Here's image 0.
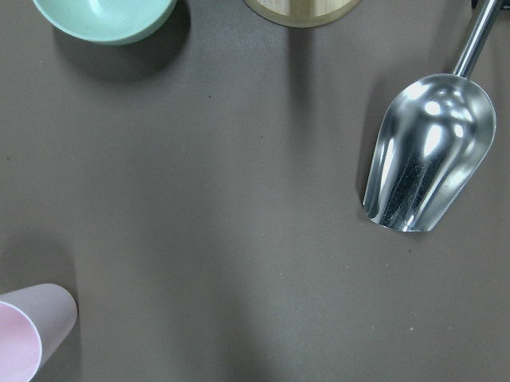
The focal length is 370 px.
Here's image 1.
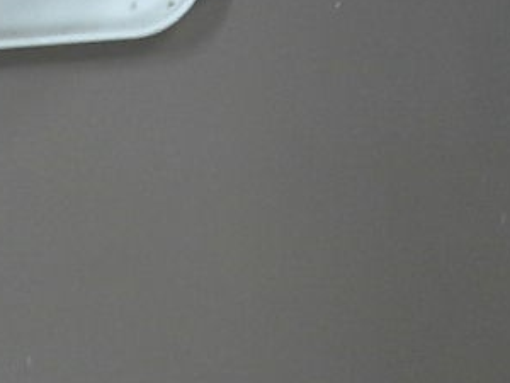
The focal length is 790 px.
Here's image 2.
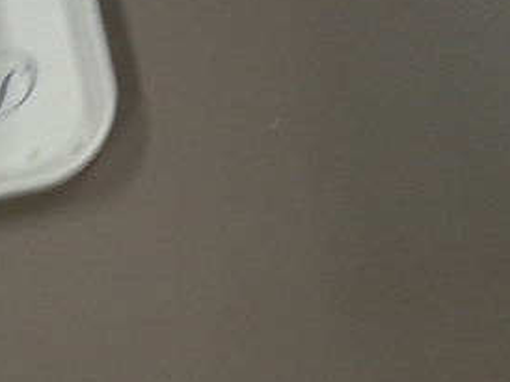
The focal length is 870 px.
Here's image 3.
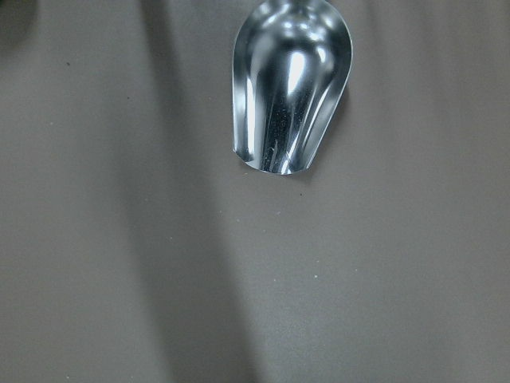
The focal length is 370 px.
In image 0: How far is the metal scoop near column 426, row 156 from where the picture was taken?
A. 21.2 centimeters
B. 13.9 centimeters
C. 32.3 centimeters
C. 32.3 centimeters
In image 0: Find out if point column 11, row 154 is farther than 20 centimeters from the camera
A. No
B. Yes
B. Yes
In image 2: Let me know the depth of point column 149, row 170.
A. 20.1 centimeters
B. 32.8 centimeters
B. 32.8 centimeters
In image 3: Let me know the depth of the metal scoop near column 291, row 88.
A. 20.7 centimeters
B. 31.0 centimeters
B. 31.0 centimeters
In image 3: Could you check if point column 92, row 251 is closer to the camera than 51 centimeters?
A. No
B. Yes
B. Yes
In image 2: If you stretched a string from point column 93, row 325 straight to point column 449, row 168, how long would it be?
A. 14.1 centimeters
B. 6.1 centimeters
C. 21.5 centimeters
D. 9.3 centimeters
A. 14.1 centimeters
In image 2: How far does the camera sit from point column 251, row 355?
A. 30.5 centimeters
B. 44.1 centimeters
A. 30.5 centimeters
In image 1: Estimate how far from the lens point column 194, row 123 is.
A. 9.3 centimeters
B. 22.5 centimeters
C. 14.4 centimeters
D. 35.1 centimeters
D. 35.1 centimeters
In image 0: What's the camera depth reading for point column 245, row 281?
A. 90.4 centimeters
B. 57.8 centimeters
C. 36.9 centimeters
C. 36.9 centimeters
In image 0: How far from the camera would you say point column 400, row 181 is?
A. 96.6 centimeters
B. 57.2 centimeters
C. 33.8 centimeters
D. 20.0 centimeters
C. 33.8 centimeters
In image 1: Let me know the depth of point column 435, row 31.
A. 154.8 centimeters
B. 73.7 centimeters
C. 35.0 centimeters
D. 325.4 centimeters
C. 35.0 centimeters
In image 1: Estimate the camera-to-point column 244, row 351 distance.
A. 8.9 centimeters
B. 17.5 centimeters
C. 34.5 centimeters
C. 34.5 centimeters
